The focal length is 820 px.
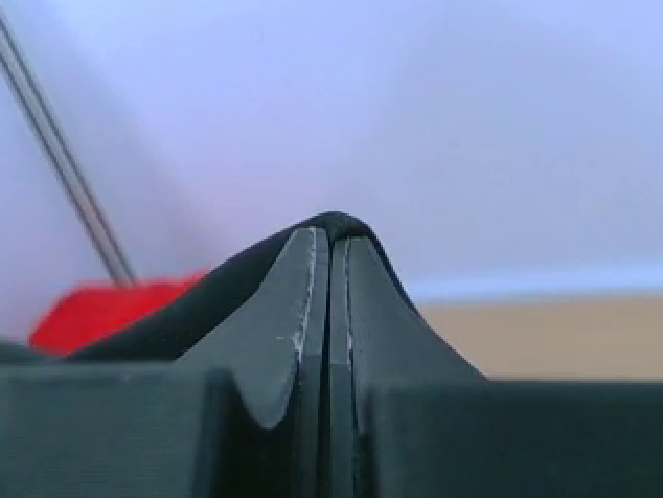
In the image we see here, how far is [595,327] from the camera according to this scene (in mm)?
887

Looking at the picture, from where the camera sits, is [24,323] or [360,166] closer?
[360,166]

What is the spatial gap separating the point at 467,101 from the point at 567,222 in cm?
18.6

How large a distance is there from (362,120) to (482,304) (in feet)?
0.86

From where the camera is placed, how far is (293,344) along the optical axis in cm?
9.1

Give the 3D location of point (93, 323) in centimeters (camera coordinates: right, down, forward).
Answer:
(-28.7, 8.7, 100.9)

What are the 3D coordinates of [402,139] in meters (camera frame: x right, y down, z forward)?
(0.085, -0.132, 0.968)

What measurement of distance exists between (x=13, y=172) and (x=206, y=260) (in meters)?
0.29

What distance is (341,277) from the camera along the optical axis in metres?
0.12

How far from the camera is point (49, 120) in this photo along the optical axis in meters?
1.16

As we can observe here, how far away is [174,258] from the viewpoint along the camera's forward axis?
124.3 cm

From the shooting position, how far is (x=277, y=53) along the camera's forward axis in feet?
3.17

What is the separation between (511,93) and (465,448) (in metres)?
0.89

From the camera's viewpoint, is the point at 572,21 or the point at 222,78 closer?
the point at 572,21

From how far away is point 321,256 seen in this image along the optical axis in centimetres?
12.5

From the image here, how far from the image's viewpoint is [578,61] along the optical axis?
832 millimetres

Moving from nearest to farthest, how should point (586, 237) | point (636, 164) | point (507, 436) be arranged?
point (507, 436) < point (636, 164) < point (586, 237)

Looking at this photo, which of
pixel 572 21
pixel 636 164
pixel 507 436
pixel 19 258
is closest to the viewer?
pixel 507 436

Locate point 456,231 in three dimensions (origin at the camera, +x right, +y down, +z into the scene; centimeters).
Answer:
(15.5, -2.4, 101.5)

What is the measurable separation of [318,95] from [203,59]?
158mm

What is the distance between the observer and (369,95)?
952mm

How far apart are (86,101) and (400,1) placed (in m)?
0.50
